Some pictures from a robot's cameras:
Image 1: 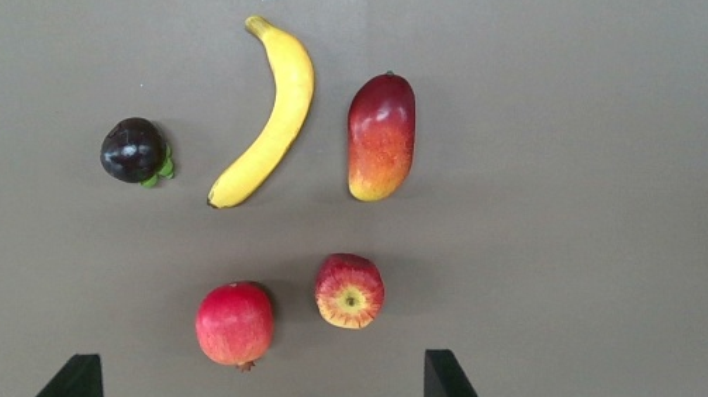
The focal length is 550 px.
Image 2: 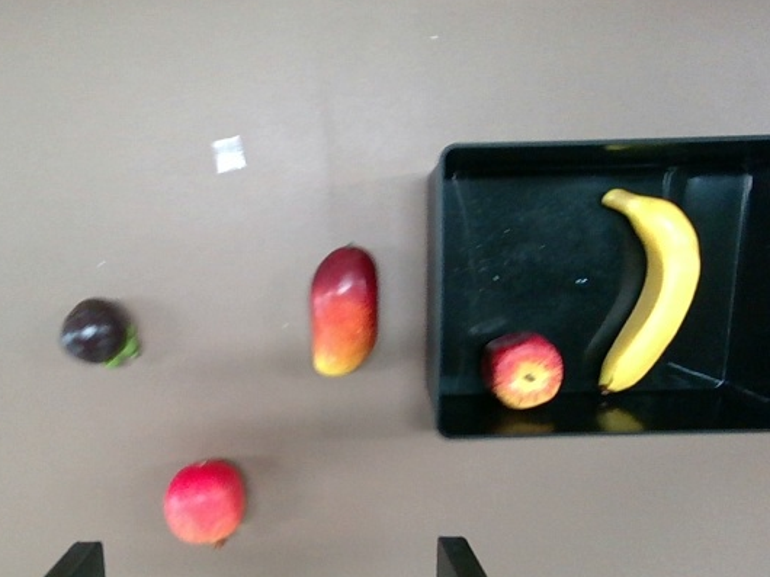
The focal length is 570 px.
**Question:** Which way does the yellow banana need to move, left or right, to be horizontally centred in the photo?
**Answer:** Left.

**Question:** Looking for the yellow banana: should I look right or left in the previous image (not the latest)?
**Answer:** Left.

